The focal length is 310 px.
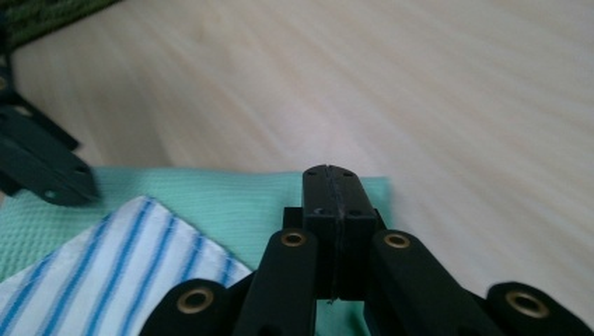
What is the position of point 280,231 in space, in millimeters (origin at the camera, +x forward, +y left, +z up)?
(71, 4, -15)

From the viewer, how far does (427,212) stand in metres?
0.14

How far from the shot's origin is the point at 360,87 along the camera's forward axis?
0.17 metres

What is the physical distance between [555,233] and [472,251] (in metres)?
0.04

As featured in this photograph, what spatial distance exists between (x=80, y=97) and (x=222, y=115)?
3.90 inches

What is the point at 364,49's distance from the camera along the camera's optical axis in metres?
0.19

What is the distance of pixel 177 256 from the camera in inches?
4.46

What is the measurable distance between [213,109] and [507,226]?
0.517 feet

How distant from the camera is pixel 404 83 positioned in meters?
0.17

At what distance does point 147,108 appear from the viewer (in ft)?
0.60

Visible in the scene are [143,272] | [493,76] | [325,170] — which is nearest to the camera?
[325,170]

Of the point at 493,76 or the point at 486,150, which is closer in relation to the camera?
the point at 486,150

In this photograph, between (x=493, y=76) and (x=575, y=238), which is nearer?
(x=575, y=238)

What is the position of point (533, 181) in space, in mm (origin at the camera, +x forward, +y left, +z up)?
(138, -108, -6)

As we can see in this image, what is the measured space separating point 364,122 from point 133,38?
177mm

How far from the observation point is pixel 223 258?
98 millimetres

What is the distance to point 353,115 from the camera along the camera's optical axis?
164 mm
